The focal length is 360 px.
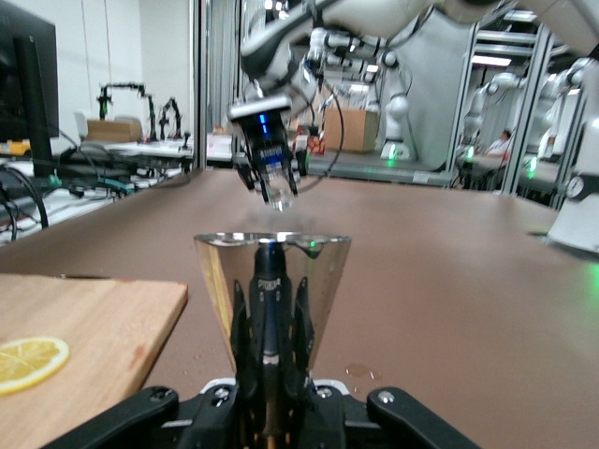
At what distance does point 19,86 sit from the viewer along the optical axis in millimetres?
827

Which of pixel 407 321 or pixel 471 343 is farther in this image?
pixel 407 321

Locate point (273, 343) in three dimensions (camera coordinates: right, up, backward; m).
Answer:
(-0.008, -0.030, -0.096)

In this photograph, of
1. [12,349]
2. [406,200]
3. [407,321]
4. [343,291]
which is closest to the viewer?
[12,349]

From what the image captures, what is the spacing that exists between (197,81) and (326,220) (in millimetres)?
787

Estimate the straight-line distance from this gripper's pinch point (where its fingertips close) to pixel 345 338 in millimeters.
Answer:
198

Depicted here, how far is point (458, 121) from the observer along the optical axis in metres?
1.938

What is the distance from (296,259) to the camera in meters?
0.096

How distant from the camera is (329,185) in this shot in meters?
1.248

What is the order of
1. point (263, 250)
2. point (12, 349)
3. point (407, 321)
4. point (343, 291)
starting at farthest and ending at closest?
point (343, 291) → point (407, 321) → point (12, 349) → point (263, 250)

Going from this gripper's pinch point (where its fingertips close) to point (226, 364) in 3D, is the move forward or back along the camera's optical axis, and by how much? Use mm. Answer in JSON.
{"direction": "forward", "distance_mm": 135}

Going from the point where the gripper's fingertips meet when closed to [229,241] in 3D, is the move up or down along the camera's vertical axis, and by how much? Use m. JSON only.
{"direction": "up", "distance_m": 0.059}

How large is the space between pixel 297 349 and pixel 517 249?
71.3 centimetres

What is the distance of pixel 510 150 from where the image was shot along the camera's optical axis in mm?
1322

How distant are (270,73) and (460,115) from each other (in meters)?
1.625

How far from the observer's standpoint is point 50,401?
225 mm

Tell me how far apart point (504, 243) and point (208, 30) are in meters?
1.131

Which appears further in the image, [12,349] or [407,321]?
[407,321]

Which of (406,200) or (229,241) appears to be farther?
(406,200)

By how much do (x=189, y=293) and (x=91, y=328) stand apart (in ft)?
0.400

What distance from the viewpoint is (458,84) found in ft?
6.431

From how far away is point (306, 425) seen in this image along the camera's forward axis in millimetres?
94

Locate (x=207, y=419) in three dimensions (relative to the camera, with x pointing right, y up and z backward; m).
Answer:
(-0.026, -0.051, -0.097)

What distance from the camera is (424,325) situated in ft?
1.261

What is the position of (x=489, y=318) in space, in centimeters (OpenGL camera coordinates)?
(21.4, -10.3, -41.2)

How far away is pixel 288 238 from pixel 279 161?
524 millimetres

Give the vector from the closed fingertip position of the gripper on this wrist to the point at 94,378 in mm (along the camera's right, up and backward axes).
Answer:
(-133, -41, -83)
